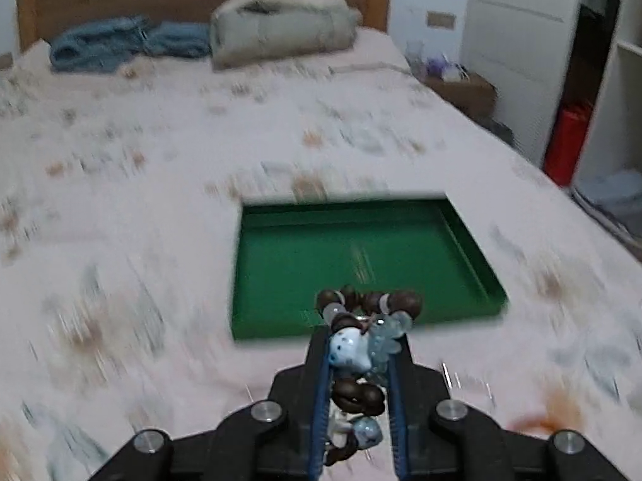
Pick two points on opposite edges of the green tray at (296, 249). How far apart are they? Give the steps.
Physical span ≈ 31.1 cm
Opposite edges: (234, 272), (485, 258)
Span in the image = √((485 - 234)² + (272 - 258)²) = 251 px
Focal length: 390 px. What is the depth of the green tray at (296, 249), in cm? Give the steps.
Depth = focal length · physical span / span in the image = 390 · 31.1 / 251 = 48.3 cm
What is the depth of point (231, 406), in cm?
31.3
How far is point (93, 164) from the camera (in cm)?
64.3
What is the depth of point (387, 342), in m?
0.11
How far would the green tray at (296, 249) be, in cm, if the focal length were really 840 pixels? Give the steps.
Depth = focal length · physical span / span in the image = 840 · 31.1 / 251 = 104.1 cm
